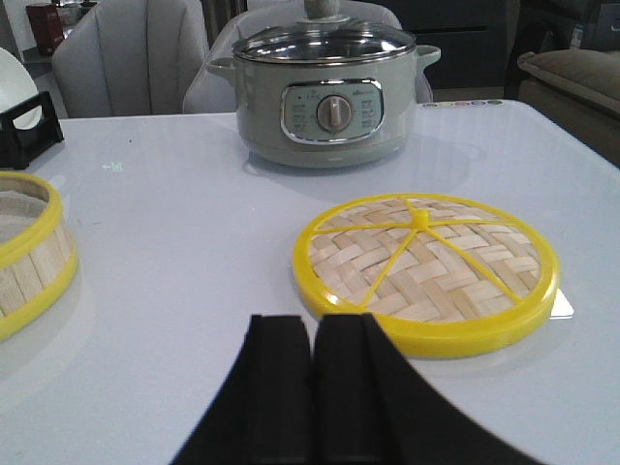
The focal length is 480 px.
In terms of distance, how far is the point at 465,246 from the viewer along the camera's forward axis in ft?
1.27

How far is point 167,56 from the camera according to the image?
1410mm

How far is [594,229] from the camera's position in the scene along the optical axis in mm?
469

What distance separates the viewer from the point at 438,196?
49.5 centimetres

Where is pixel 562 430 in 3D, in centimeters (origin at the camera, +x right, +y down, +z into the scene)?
(14.8, 12.1, 27.9)

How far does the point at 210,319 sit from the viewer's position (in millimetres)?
376

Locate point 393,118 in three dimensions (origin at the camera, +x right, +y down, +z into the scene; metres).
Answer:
(0.106, -0.126, 0.584)

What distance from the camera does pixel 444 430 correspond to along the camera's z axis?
7.0cm

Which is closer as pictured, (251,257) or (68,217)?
(251,257)

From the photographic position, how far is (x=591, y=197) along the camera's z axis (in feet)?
1.72

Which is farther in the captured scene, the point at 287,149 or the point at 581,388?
the point at 287,149

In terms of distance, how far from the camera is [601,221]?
481 millimetres

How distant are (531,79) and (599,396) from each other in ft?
4.83

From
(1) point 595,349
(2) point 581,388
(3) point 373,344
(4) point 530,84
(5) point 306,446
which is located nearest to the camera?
(5) point 306,446

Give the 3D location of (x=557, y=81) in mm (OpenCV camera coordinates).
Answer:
(728, -405, 1398)

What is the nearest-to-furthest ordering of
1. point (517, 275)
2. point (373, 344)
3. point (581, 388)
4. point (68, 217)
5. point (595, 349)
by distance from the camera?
point (373, 344)
point (581, 388)
point (595, 349)
point (517, 275)
point (68, 217)

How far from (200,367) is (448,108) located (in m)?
0.66

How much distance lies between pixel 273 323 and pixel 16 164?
27.02 inches

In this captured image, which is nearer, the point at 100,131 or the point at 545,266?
the point at 545,266

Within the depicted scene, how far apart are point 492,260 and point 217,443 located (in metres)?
0.34

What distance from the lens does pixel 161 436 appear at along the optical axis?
287 millimetres

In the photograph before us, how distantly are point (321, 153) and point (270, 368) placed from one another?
49.5 centimetres

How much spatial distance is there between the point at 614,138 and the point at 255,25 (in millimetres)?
895
